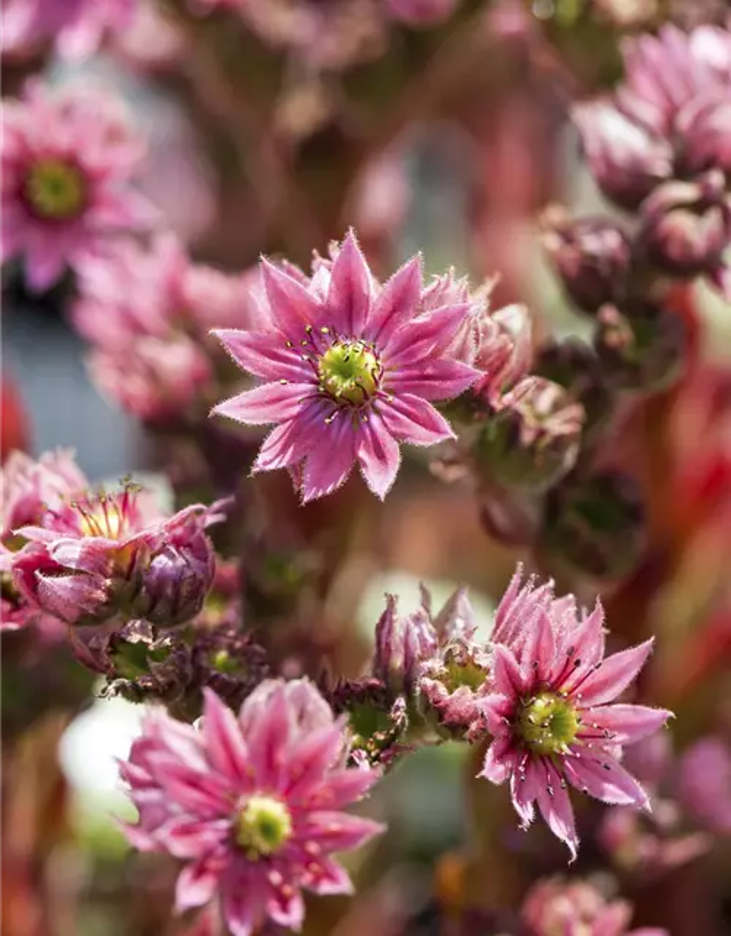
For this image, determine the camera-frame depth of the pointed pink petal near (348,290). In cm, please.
Maybe 20.8 centimetres.
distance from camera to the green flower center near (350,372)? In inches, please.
I'd estimate 8.2 inches.
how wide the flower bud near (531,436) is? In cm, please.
0.9 centimetres wide.
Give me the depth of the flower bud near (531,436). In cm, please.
The camera is 22.2 centimetres from the flower bud near (531,436).
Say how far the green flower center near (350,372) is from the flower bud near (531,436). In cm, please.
~2.2 centimetres
